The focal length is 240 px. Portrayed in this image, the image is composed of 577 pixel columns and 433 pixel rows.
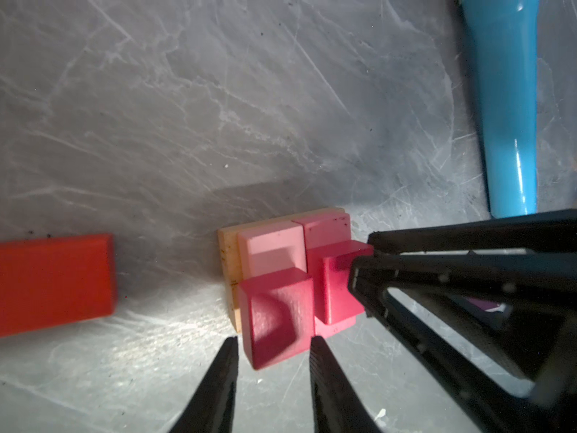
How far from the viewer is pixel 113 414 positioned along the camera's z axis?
0.371ft

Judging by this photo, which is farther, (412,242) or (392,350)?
(392,350)

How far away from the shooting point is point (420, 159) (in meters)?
0.201

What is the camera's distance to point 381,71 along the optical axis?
0.562ft

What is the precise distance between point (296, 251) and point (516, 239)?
8.7cm

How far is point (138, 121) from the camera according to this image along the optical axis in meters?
0.105

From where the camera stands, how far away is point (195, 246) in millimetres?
123

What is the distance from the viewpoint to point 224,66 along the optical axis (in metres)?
0.121

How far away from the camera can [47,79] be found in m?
0.089

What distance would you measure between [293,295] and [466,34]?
10.06 inches

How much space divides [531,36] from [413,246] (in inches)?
7.59

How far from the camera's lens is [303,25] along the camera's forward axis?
139 millimetres

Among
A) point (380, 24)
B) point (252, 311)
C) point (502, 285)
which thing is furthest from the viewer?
point (380, 24)

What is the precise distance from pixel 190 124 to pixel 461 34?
0.775ft

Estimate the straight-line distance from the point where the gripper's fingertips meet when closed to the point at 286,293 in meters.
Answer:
0.021

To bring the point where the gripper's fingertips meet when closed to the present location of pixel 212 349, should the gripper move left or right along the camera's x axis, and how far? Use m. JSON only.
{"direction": "left", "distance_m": 0.036}

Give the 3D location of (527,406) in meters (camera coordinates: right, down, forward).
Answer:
(0.073, 0.054, 0.080)

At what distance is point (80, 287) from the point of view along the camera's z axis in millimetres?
89

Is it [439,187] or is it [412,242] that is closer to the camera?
[412,242]

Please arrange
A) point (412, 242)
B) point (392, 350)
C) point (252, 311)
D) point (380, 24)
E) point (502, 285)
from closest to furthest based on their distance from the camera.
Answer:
point (502, 285)
point (252, 311)
point (412, 242)
point (380, 24)
point (392, 350)

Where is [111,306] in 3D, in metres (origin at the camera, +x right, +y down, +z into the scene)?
(-0.072, 0.034, 0.095)

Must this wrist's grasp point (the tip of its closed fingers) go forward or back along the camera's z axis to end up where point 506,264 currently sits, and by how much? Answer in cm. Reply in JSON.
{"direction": "back", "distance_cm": 2.2}

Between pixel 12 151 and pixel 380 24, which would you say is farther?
pixel 380 24

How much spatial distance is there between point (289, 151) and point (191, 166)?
56 mm

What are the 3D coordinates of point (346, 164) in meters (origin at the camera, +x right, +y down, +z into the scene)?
(0.038, -0.033, 0.165)

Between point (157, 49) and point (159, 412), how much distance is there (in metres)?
0.167

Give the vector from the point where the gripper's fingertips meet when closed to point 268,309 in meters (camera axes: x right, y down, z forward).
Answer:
(-0.002, -0.015, 0.002)
